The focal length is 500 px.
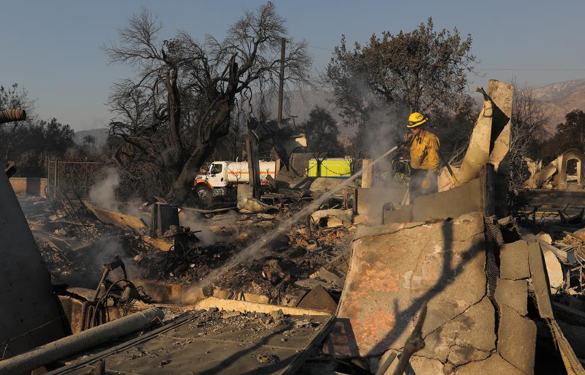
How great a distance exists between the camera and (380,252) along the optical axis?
17.1ft

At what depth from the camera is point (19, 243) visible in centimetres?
579

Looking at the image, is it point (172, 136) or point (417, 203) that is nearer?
point (417, 203)

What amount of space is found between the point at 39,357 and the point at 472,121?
21.8 m

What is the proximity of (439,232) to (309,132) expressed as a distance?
40.4 metres

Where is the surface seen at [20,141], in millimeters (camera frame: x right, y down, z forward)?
(-21431, -3596, 38969)

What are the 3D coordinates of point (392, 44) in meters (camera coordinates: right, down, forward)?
(4.98, -7.14, 24.73)

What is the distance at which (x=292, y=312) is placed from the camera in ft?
17.1

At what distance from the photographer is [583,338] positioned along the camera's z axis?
4.89 meters

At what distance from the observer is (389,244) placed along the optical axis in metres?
5.20

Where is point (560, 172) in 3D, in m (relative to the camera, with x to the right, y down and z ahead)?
(12.70, -0.71, 23.47)

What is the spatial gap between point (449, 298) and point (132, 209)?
12.8 m

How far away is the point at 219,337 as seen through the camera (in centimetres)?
437

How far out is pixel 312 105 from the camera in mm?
53312

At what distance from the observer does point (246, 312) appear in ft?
17.1

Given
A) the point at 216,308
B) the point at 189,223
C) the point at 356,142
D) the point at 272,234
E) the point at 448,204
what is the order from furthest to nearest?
the point at 356,142 > the point at 189,223 > the point at 272,234 > the point at 448,204 > the point at 216,308

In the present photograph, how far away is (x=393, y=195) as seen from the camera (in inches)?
447

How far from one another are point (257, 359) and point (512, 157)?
585 inches

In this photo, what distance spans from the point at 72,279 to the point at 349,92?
22133mm

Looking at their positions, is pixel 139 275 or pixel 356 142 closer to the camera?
pixel 139 275

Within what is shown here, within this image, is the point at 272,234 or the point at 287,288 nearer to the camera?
the point at 287,288

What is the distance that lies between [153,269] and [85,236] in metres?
3.61

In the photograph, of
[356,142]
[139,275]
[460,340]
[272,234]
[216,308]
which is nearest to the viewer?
[460,340]
